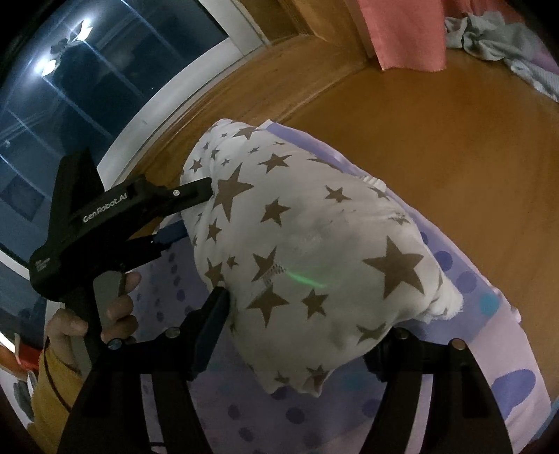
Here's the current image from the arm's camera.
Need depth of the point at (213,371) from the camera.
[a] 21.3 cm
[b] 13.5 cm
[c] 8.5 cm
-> [b] 13.5 cm
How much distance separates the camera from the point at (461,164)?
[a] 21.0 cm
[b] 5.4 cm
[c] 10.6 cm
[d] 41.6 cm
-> [c] 10.6 cm
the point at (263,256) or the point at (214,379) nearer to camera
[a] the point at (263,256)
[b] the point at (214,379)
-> [a] the point at (263,256)
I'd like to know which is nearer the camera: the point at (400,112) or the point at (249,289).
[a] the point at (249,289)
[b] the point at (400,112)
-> [a] the point at (249,289)
